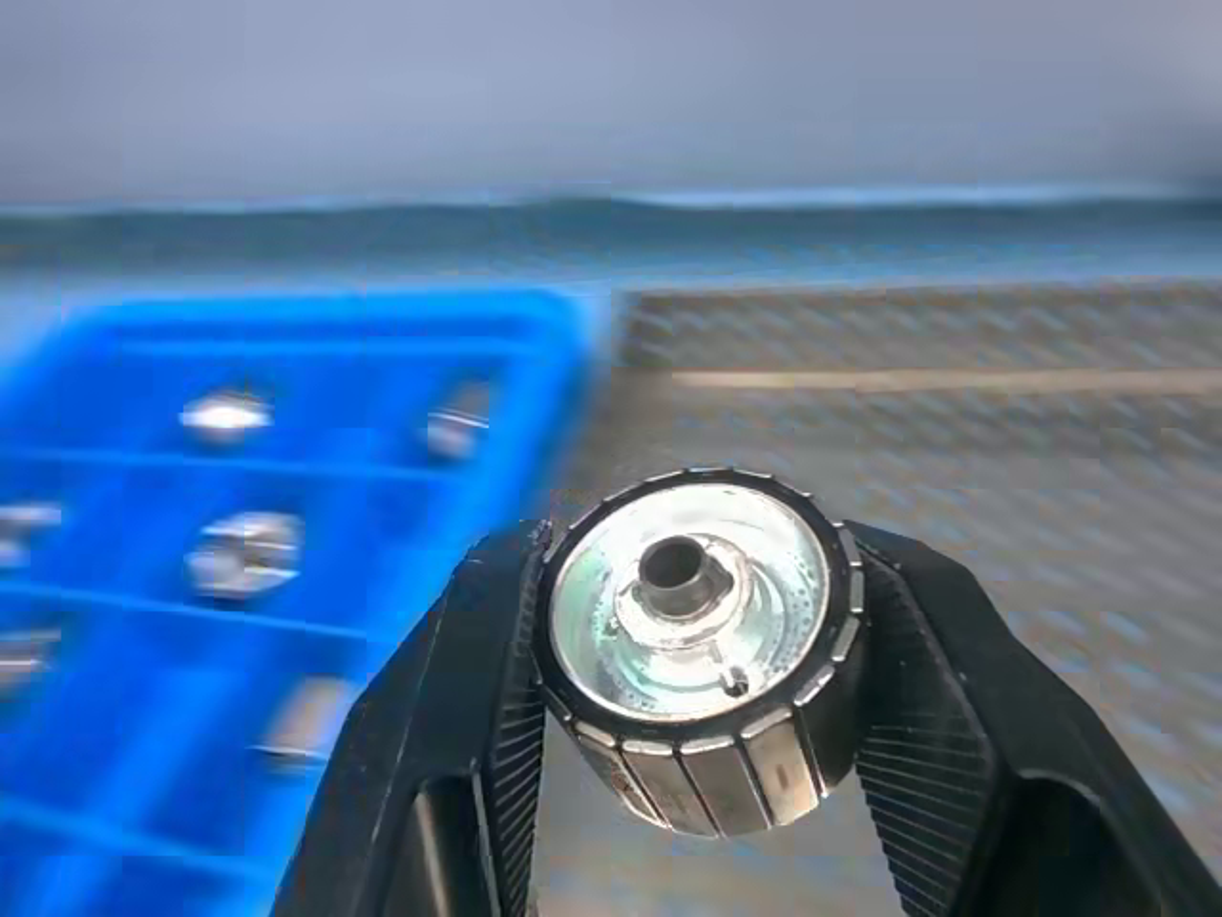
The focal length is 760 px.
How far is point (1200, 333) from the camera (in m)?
0.277
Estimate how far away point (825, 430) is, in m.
0.283
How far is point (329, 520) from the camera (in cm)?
26.3
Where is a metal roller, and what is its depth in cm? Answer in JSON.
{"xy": [701, 648], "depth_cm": 7.6}
